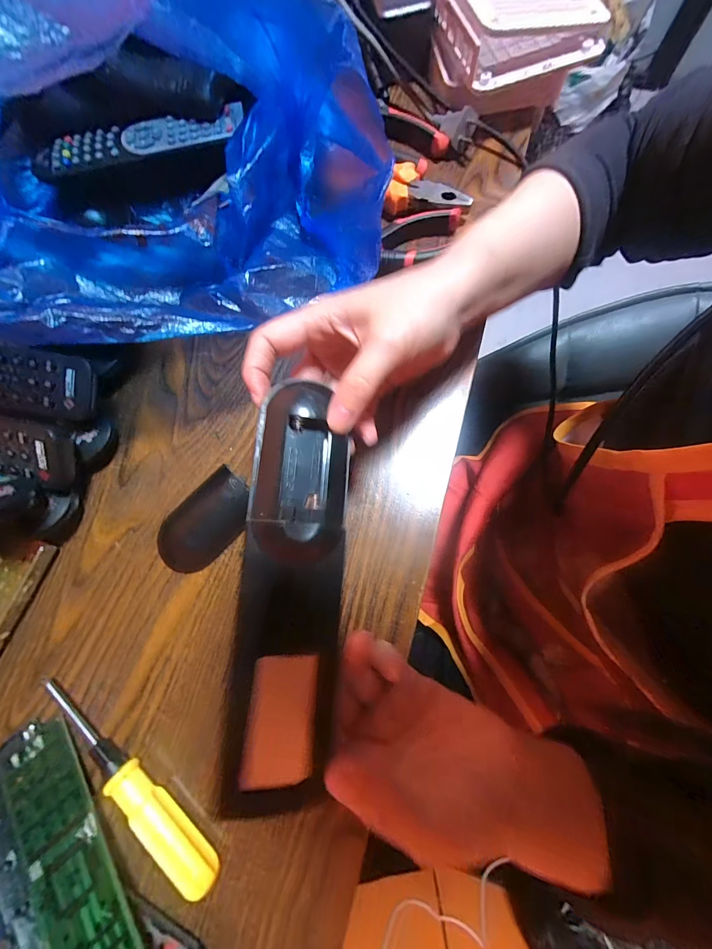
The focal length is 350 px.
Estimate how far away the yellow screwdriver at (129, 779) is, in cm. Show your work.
Edge pixels: (45, 680), (211, 889)
Real size parallel to the image plane ≈ 16.2 cm
Size in pixels = sqrt((211 - 45)^2 + (889 - 680)^2) = 267 px
Depth = focal length * real size / size in pixels = 350 * 16.2 / 267 = 21.2 cm
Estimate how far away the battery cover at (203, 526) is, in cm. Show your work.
Edge pixels: (164, 563), (247, 485)
Real size parallel to the image plane ≈ 8.3 cm
Size in pixels = sqrt((247 - 164)^2 + (563 - 485)^2) = 114 px
Depth = focal length * real size / size in pixels = 350 * 8.3 / 114 = 25.5 cm
